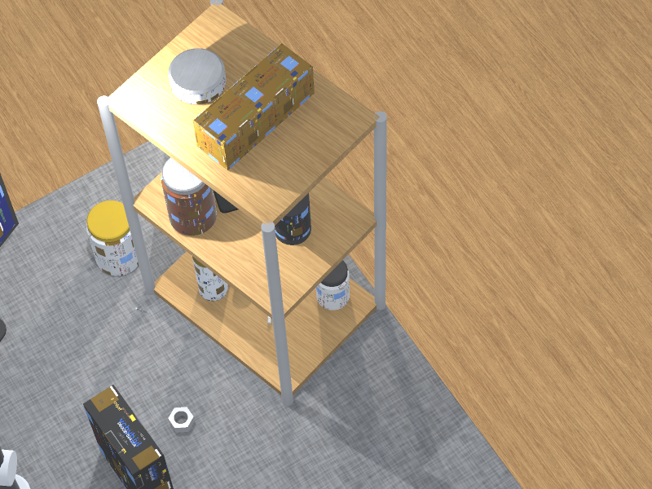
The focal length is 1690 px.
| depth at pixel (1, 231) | 3.04 metres |
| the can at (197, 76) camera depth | 2.54 metres |
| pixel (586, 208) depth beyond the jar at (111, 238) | 1.20 metres |
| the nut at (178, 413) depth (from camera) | 2.96 metres |
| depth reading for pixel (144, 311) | 3.07 metres |
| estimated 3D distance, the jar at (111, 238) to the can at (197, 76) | 0.55 metres |
